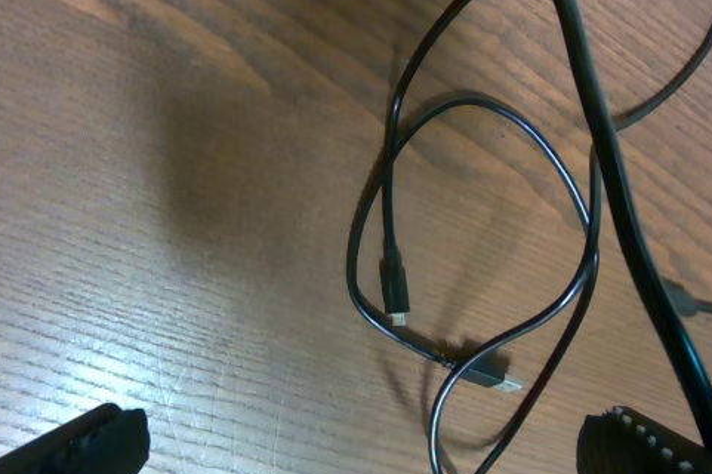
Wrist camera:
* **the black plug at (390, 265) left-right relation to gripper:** right
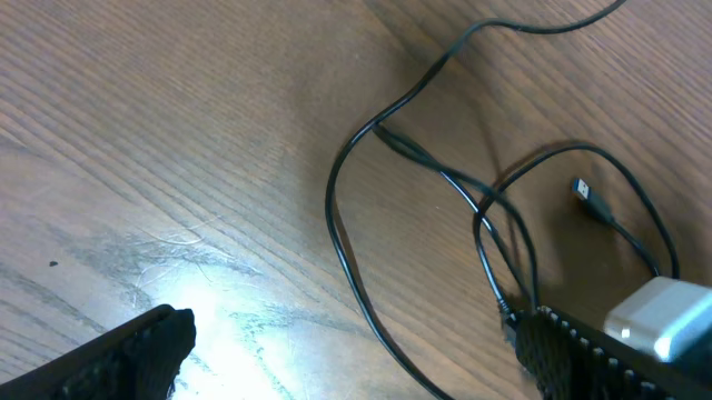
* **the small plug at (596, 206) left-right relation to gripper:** right
